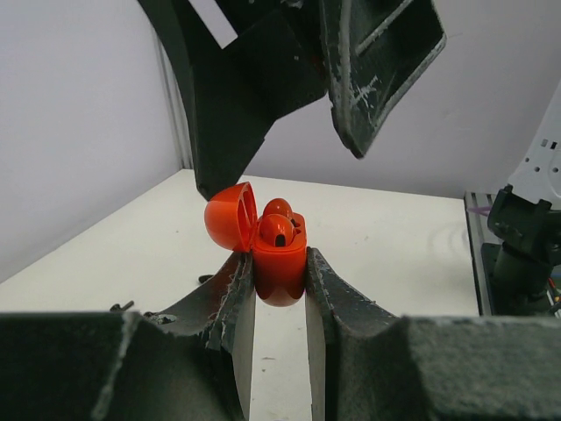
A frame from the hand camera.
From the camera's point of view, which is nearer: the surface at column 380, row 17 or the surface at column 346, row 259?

surface at column 380, row 17

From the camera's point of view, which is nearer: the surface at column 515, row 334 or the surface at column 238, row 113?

surface at column 515, row 334

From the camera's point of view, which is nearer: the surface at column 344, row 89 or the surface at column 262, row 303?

surface at column 344, row 89

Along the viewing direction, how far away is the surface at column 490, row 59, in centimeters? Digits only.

62.2

